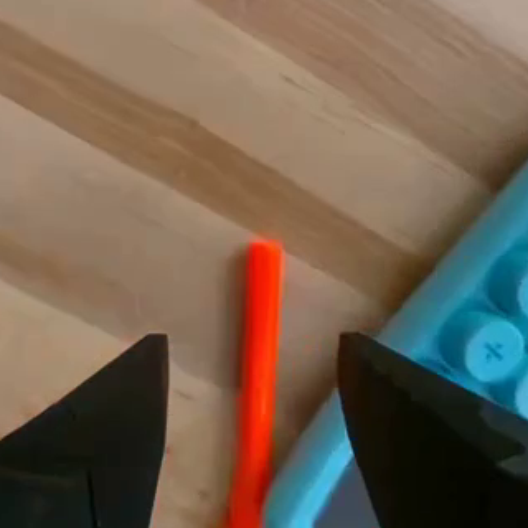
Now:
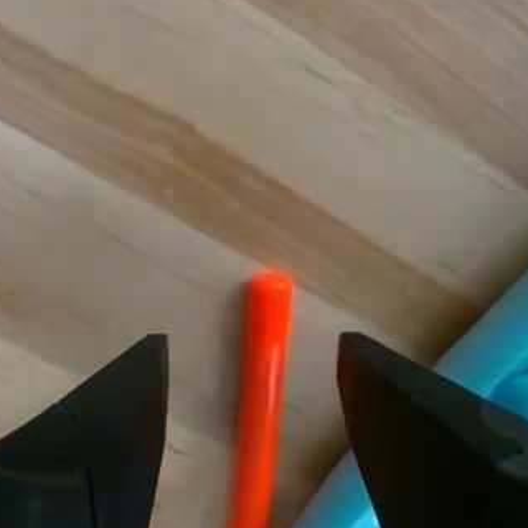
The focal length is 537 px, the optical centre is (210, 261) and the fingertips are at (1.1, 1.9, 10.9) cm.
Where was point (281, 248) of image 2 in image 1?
[270, 219]
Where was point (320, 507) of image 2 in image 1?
[306, 447]
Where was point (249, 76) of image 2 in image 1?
[242, 84]
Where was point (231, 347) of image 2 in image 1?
[232, 304]
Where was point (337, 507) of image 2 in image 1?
[319, 448]
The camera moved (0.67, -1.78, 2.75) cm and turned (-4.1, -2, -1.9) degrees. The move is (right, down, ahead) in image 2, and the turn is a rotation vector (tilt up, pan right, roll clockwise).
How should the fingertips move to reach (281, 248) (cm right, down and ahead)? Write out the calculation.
Same point in image 1: (270, 219)
Lens distortion: small
Without the rotation = (270, 219) rotated by (4.1, 2, 1.9) degrees = (292, 182)
Parallax in y = 182 - 248 = -66 px
Pixels from centre = 182 - 261 = -79 px
Depth = (focal length × move down - pixels from centre × move ahead) / parallax = (537 × (-1.78) - (-79) × 2.75) / (-66) = (-955.86 - (-217.25)) / (-66) = -738.61 / (-66) = 11.2 cm
Right of the camera = (x - centre x) × depth / focal length = (281 - 210) × 11.2 / 537 = 1.5 cm
Down from the camera = (y - centre y) × depth / focal length = (248 - 261) × 11.2 / 537 = -0.3 cm
From the fingertips = (right, down, depth) - fingertips = (1.5, -0.3, 11.2) - (1.1, 1.9, 10.9) = (0.4, -2.2, 0.3) cm
Would the fingertips close on that exact spot? no
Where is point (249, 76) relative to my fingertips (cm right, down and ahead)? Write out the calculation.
Same point in image 1: (242, 84)
Lens distortion: small
Without the rotation = (242, 84) rotated by (4.1, 2, 1.9) degrees = (269, 41)
Parallax in y = 41 - 76 = -35 px
Pixels from centre = 41 - 261 = -220 px
Depth = (focal length × move down - pixels from centre × move ahead) / parallax = (537 × (-1.78) - (-220) × 2.75) / (-35) = (-955.86 - (-605)) / (-35) = -350.86 / (-35) = 10.0 cm
Right of the camera = (x - centre x) × depth / focal length = (249 - 210) × 10.0 / 537 = 0.7 cm
Down from the camera = (y - centre y) × depth / focal length = (76 - 261) × 10.0 / 537 = -3.4 cm
From the fingertips = (right, down, depth) - fingertips = (0.7, -3.4, 10.0) - (1.1, 1.9, 10.9) = (-0.4, -5.3, -0.9) cm
Would the fingertips close on that exact spot? no
